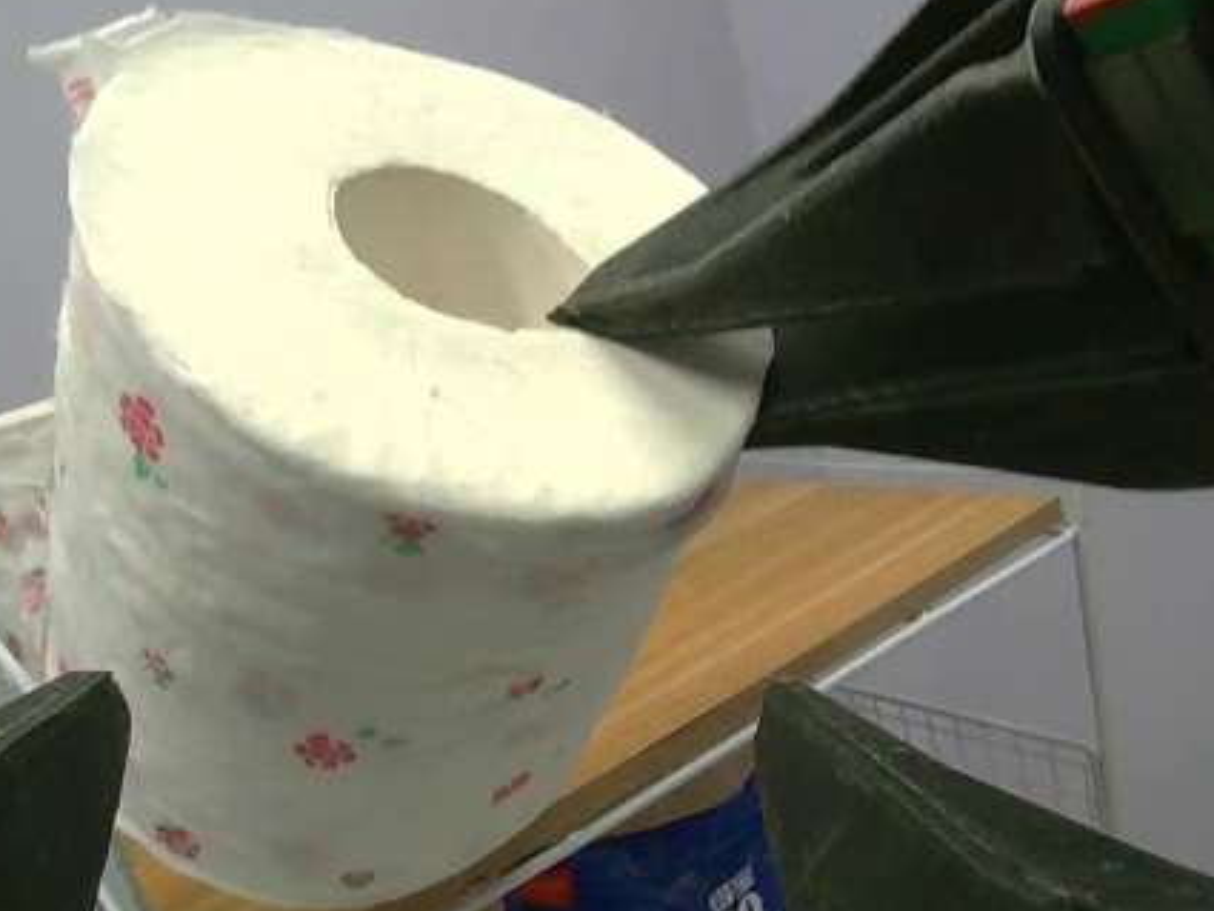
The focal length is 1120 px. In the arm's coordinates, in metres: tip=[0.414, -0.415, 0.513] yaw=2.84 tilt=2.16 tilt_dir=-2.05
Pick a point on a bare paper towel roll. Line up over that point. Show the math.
Bare paper towel roll: at (372, 512)
Going straight down, the gripper lands at: (425, 711)
Error right in the picture ~ 0.003 m
Error up in the picture ~ -0.017 m (measured in the arm's xy plane; from this camera angle, the point appears above the landing spot)
Picture right, in the arm's axes = (cos(yaw), sin(yaw)) = (cos(2.84), sin(2.84)) = (-0.955, 0.297)
Picture up, in the arm's axes = (-sin(yaw), cos(yaw)) = (-0.297, -0.955)
Move = error right * picture right + error up * picture up = 0.003 * (-0.955, 0.297) + (-0.017) * (-0.297, -0.955) = (0.002, 0.017) m
Goal = tip + move = (0.414, -0.415) + (0.002, 0.017) = (0.416, -0.398) m
Distance to move = sqrt(0.002**2 + 0.017**2) = 0.017 m
Already lined up (within 0.02 m)? 0.017 < 0.02, so yes
